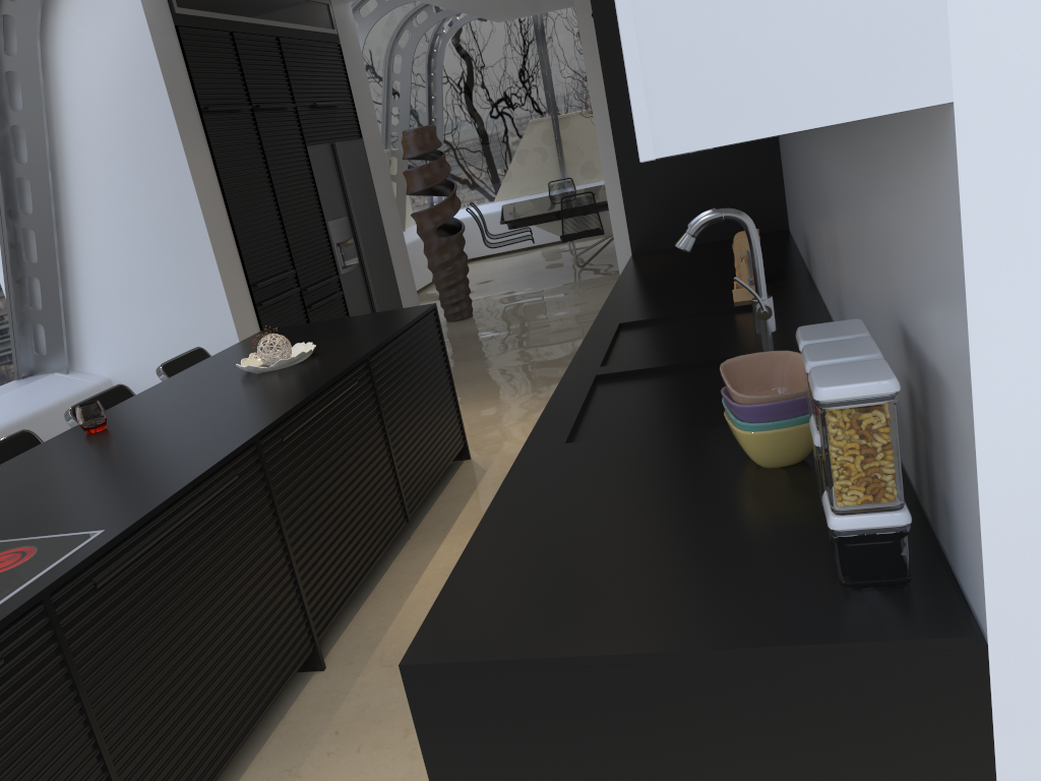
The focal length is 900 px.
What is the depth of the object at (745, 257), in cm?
353.1
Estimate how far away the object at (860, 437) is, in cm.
143.1
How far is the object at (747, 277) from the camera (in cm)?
331.2
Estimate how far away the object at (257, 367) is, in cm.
384.7
